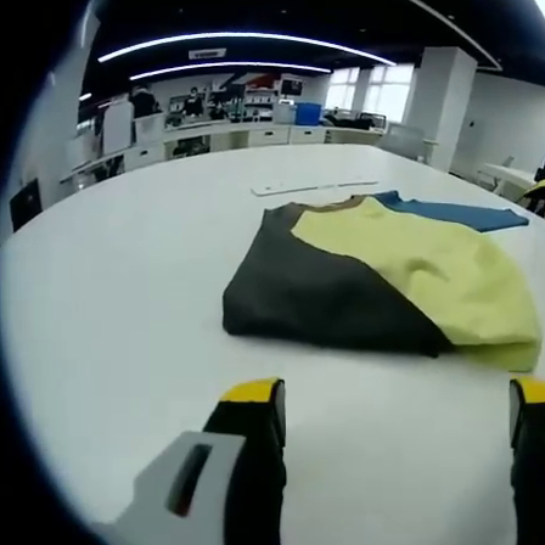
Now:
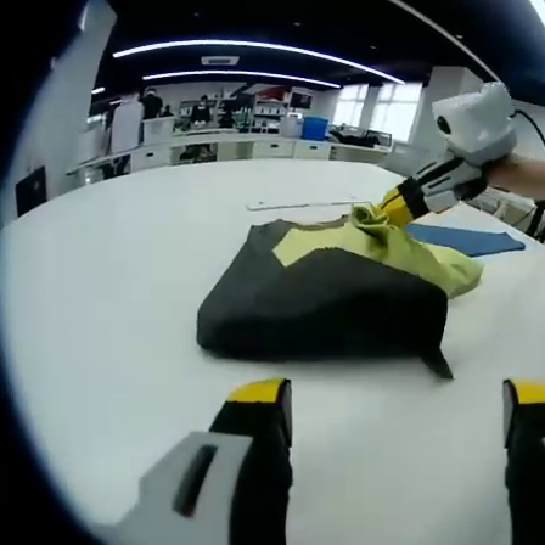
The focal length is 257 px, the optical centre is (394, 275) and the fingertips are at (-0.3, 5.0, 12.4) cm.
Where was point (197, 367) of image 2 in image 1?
[223, 352]
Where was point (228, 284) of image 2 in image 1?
[250, 266]
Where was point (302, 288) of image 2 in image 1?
[320, 269]
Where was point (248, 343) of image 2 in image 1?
[273, 325]
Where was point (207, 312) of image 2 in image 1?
[232, 295]
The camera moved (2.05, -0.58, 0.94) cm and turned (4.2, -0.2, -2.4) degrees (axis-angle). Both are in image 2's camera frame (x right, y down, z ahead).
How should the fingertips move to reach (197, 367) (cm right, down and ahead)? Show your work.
Same point in image 1: (223, 352)
Lens distortion: too large to triangulate
Depth ≈ 13.7 cm
Right of the camera ≈ -14.4 cm
Down from the camera ≈ 6.8 cm
From the fingertips = (right, down, depth) - fingertips = (-14.4, 6.8, 13.7) - (-0.3, 5.0, 12.4) = (-14.1, 1.8, 1.3) cm
Between the fingers? no
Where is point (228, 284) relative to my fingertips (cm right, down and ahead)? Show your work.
Same point in image 1: (250, 266)
Lens distortion: too large to triangulate
Depth ≈ 20.6 cm
Right of the camera ≈ -15.8 cm
Down from the camera ≈ 0.9 cm
From the fingertips = (right, down, depth) - fingertips = (-15.8, 0.9, 20.6) - (-0.3, 5.0, 12.4) = (-15.5, -4.1, 8.2) cm
Between the fingers? no
